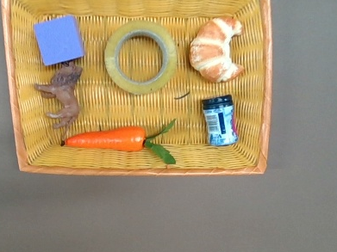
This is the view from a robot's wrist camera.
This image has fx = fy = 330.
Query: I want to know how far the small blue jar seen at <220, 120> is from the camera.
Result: 541 mm
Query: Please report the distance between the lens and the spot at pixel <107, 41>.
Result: 547 mm
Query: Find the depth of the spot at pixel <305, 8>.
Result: 573 mm
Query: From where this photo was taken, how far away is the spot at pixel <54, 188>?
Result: 565 mm
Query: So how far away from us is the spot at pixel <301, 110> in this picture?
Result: 592 mm
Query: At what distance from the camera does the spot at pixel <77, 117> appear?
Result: 555 mm
